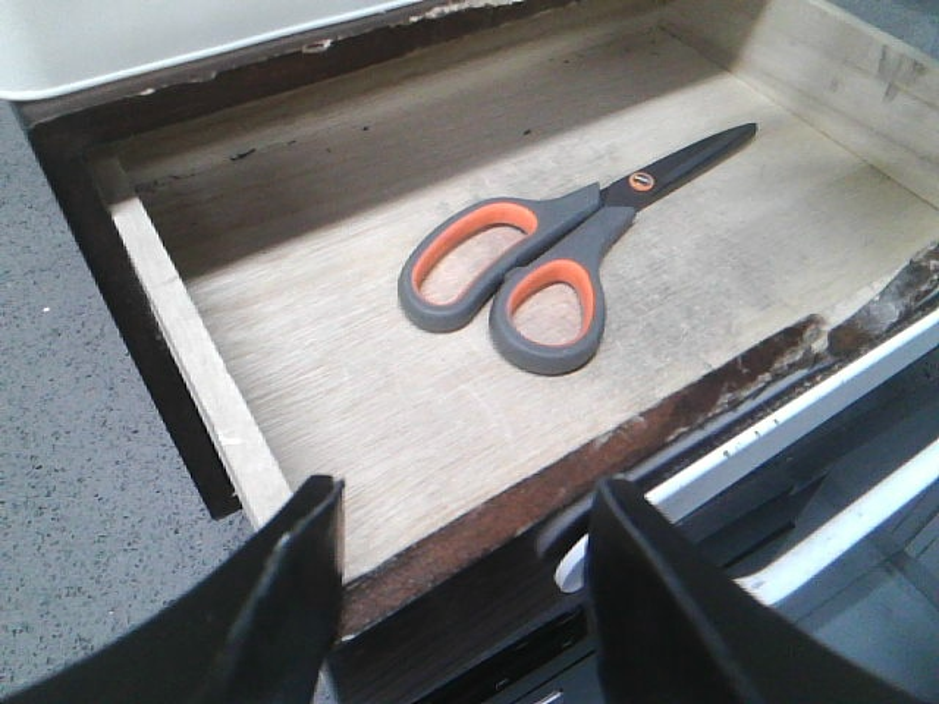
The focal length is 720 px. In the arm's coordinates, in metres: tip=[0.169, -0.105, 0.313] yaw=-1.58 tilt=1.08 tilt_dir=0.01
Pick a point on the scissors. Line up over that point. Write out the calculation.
Scissors: pixel (572, 231)
Where the gripper would land: (467, 600)
Gap right in the image ≈ 0.039 m
Gap up in the image ≈ 0.163 m
Image right, in the arm's axes = (cos(yaw), sin(yaw)) = (cos(-1.58), sin(-1.58)) = (-0.009, -1.000)
Image up, in the arm's axes = (-sin(yaw), cos(yaw)) = (1.000, -0.009)
Move = gap right · image right + gap up · image up = 0.039 · (-0.009, -1.000) + 0.163 · (1.000, -0.009) = (0.163, -0.040) m
Target = tip + move = (0.169, -0.105) + (0.163, -0.040) = (0.332, -0.145) m
Length of the move = √(0.163² + (-0.040)²) = 0.168 m
Lined up before the move (within 0.02 m)? 0.168 ≥ 0.02, so no
